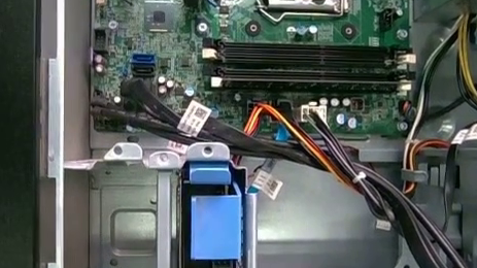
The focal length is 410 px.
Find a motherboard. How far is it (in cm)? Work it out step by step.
Position in the image: (236, 3)
Edges: (95, 19), (408, 19)
Apparent size = 408 - 95 = 313 px
Real size ≈ 24.2 cm
Distance = focal length × real size / apparent size = 410 × 24.2 / 313 = 31.7 cm
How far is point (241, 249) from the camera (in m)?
0.177
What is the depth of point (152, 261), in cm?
31.8
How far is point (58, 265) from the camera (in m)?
0.153
